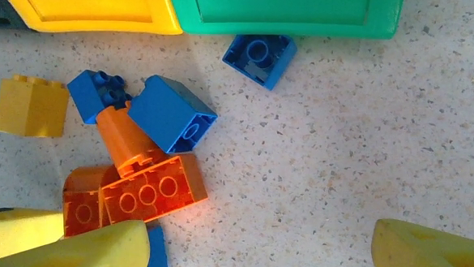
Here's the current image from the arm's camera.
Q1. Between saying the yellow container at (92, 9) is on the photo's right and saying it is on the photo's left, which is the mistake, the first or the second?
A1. The first.

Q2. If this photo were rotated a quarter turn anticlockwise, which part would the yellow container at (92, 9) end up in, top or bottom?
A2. Bottom.

